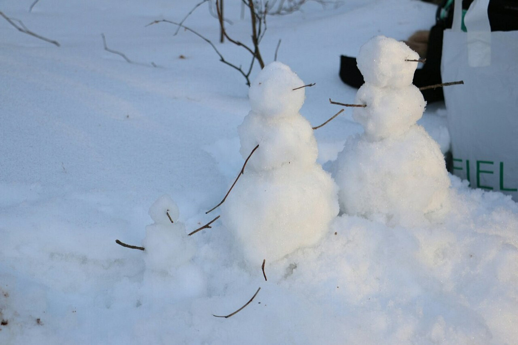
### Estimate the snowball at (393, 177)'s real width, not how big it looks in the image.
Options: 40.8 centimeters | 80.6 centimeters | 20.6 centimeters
20.6 centimeters

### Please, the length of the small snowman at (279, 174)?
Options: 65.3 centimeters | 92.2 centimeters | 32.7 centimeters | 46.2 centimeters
32.7 centimeters

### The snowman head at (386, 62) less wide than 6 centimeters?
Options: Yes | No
No

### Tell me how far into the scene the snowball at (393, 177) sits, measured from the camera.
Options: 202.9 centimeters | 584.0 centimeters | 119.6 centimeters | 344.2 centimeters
119.6 centimeters

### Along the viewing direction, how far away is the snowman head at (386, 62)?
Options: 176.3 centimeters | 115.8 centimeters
115.8 centimeters

